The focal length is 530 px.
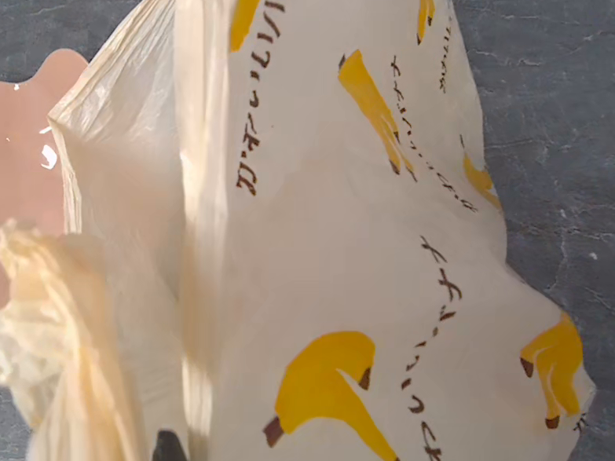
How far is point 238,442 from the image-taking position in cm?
11.8

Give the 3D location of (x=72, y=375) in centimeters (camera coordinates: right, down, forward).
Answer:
(-3.4, 2.1, 7.4)

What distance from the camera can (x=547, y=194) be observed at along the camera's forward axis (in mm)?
440

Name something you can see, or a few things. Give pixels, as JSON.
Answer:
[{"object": "yellow printed bananas", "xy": [336, 397]}]

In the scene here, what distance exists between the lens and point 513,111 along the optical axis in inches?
18.15

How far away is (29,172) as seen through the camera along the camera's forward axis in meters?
0.44

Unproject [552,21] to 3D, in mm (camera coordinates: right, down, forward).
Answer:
(180, -157, 487)

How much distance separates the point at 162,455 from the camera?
0.282 feet

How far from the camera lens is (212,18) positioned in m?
0.11

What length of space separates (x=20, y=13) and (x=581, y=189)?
1.749 ft

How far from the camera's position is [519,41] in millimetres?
482

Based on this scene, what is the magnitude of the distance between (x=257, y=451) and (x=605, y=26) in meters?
0.47

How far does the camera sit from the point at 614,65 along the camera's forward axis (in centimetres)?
47.3
